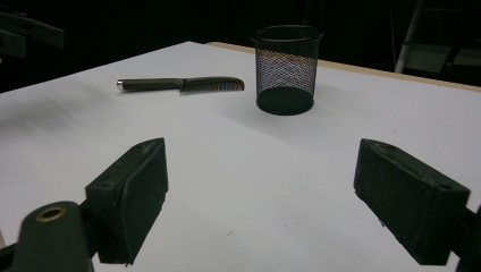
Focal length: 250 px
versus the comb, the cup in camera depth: closer
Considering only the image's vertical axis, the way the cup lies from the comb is up.
